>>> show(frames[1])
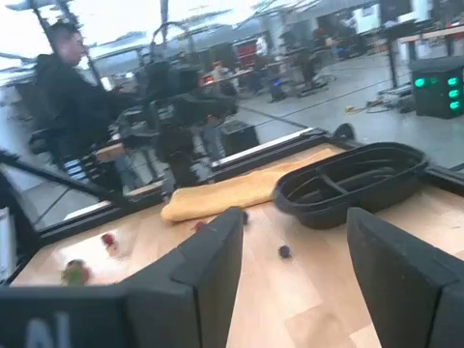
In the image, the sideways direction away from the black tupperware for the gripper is left.
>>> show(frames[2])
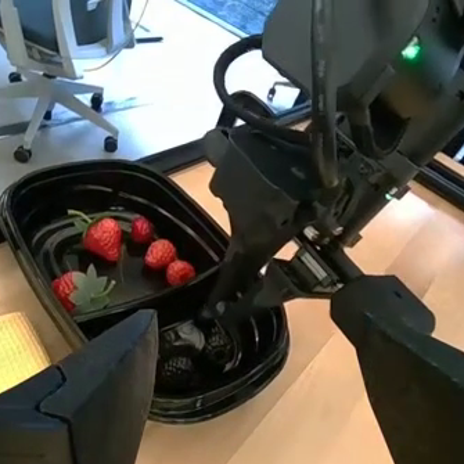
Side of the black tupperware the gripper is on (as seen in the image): right
